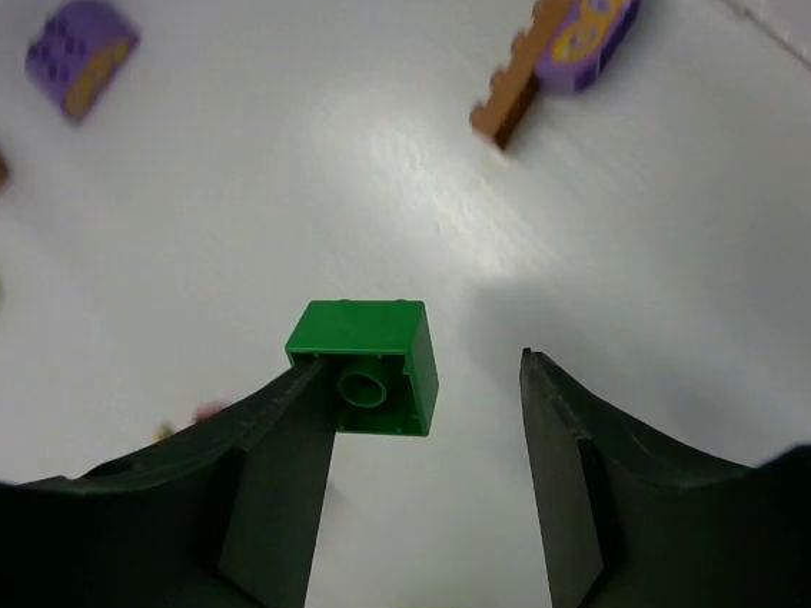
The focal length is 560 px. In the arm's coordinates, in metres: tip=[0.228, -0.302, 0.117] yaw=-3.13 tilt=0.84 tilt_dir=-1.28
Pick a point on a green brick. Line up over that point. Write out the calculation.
Green brick: pixel (381, 339)
Where the gripper would land: (429, 367)
Error right in the image ≈ -0.007 m
Error up in the image ≈ 0.009 m
Image right, in the arm's axes = (cos(yaw), sin(yaw)) = (cos(-3.13), sin(-3.13)) = (-1.000, -0.012)
Image up, in the arm's axes = (-sin(yaw), cos(yaw)) = (0.012, -1.000)
Move = error right × image right + error up × image up = -0.007 × (-1.000, -0.012) + 0.009 × (0.012, -1.000) = (0.007, -0.009) m
Target = tip + move = (0.228, -0.302) + (0.007, -0.009) = (0.235, -0.311) m
Length of the move = √(0.007² + (-0.009)²) = 0.011 m
Lined up before moving (within 0.02 m)? 0.011 < 0.02, so yes
